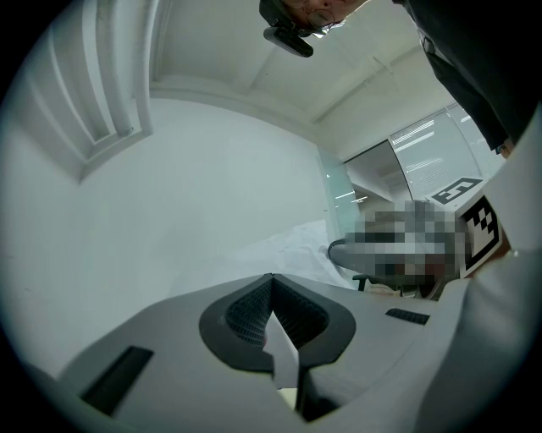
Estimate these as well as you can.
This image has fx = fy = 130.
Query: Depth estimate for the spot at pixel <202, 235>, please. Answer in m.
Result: Approximately 0.48 meters.
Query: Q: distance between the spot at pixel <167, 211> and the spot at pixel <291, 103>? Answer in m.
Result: My estimate is 1.84 meters.
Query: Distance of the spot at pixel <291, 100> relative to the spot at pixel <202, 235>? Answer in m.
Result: Around 1.85 meters, point to point.
